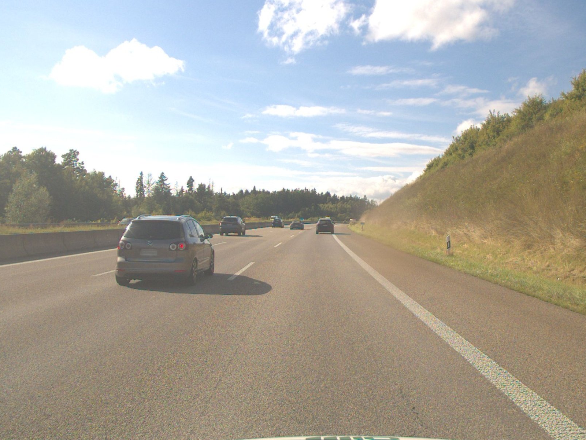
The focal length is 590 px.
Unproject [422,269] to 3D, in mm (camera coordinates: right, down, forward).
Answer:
(4168, 1510, 18863)

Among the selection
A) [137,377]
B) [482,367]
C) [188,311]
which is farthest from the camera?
[188,311]

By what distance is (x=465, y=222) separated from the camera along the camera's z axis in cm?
3230

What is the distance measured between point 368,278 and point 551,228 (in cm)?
845

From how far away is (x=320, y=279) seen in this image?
15.3 metres

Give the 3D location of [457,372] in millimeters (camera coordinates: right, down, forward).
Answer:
(1695, 1496, 6025)

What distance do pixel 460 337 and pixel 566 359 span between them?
153 centimetres

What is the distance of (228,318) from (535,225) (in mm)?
15849

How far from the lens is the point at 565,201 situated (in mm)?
23214

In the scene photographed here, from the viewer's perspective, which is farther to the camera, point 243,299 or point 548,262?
point 548,262

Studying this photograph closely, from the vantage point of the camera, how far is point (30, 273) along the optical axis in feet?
54.0

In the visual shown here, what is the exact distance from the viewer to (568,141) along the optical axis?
34283mm

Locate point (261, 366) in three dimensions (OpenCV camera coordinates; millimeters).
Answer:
(-329, 1476, 6296)

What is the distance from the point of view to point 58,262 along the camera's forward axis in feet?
67.2

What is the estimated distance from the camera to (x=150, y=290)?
42.7 feet

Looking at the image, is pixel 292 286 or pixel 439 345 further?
pixel 292 286

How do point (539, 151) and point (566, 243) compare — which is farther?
point (539, 151)

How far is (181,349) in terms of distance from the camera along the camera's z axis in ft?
23.3

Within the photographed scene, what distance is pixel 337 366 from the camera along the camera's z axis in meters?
6.29

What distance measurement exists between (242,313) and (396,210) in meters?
64.9

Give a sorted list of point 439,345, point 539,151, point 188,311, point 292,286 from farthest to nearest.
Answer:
point 539,151, point 292,286, point 188,311, point 439,345

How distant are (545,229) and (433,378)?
16.9m

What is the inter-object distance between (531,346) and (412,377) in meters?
2.33
